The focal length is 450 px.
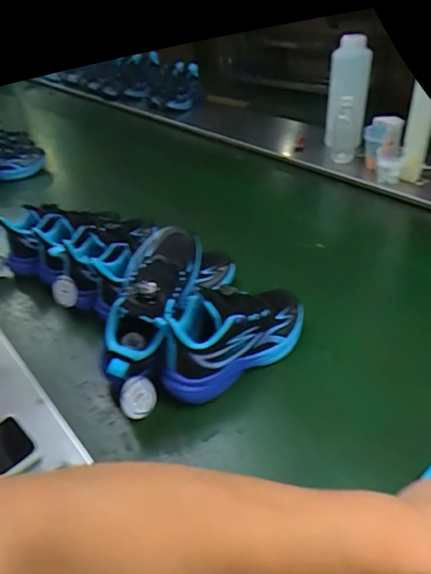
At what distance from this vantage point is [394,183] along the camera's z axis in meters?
0.982

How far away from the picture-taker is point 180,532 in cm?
21.0

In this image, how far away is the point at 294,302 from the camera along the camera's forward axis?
64.4cm

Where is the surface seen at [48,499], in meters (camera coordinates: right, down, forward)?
(-0.076, 0.097, 0.205)

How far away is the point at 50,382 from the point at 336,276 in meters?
0.788

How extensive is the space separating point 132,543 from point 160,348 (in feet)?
1.119

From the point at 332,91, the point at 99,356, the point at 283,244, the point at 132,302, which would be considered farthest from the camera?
the point at 283,244

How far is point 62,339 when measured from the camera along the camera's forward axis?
677 mm

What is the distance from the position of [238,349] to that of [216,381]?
4.9 cm

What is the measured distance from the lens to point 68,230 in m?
0.805

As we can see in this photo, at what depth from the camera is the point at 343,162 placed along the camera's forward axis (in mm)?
1106

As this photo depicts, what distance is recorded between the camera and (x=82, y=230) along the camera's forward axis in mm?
763

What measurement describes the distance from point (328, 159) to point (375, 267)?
295mm

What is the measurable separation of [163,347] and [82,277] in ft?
0.757

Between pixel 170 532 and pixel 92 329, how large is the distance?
0.498 m

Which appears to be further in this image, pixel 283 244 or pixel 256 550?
pixel 283 244

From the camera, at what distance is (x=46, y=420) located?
539 millimetres

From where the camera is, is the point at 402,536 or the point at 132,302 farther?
the point at 132,302

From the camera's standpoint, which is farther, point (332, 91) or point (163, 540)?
point (332, 91)

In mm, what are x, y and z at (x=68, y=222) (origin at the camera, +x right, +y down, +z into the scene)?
(-256, -113, 784)

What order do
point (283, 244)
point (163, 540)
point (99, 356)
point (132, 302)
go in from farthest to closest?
1. point (283, 244)
2. point (99, 356)
3. point (132, 302)
4. point (163, 540)

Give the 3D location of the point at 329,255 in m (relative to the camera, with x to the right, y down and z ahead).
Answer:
(0.301, -0.083, 1.187)

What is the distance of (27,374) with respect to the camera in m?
0.579
